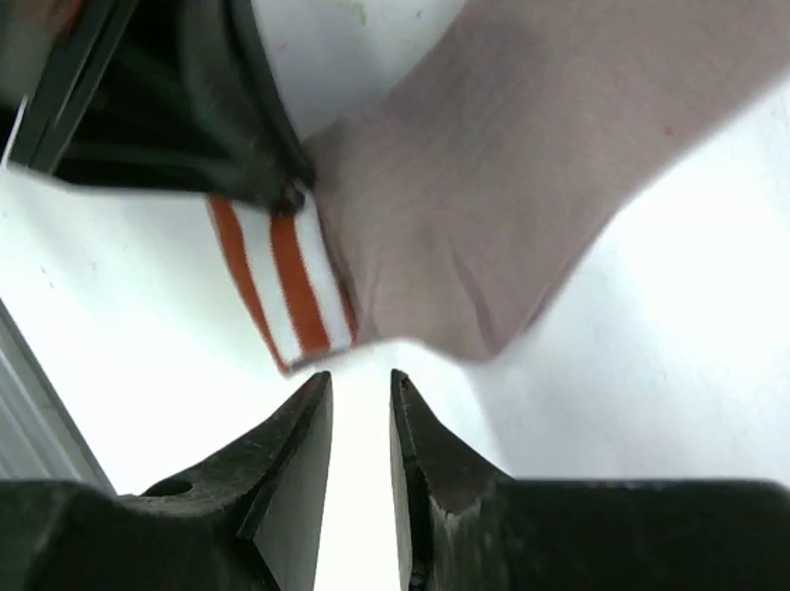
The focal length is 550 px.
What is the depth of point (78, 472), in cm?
28.7
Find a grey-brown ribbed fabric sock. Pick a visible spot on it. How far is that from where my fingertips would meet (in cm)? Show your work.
Where the fingertips would meet: at (359, 386), depth: about 14.9 cm
Grey-brown ribbed fabric sock: at (466, 193), depth: about 19.4 cm
Forward = object depth - fingertip depth = 19.4 - 14.9 = 4.5 cm
Right of the fingertips: about 3.6 cm
Down from the fingertips: about -6.2 cm
Total distance = sqrt(forward^2 + right^2 + down^2) = sqrt(4.5^2 + 3.6^2 + (-6.2)^2) = 8.5 cm
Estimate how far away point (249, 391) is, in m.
0.24
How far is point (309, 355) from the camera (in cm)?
19.7
